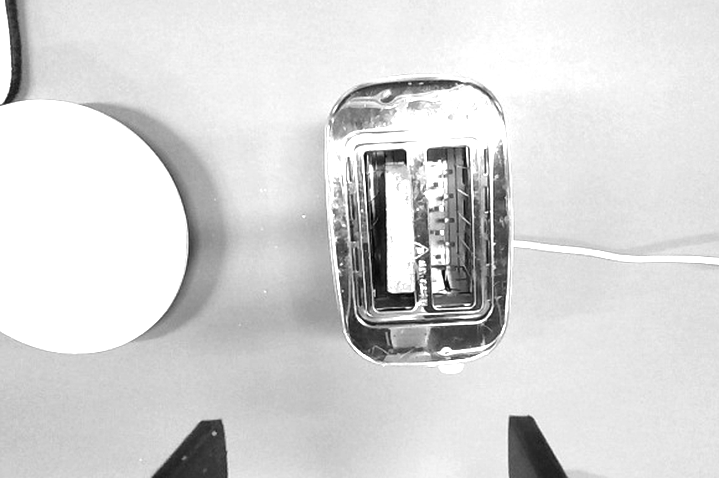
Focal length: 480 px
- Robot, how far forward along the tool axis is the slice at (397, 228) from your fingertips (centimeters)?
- The slice at (397, 228) is 22.5 cm ahead.
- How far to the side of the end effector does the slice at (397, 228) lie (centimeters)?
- Should be 1.1 cm to the right.
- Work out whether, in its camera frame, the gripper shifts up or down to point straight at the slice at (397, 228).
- Should be up.
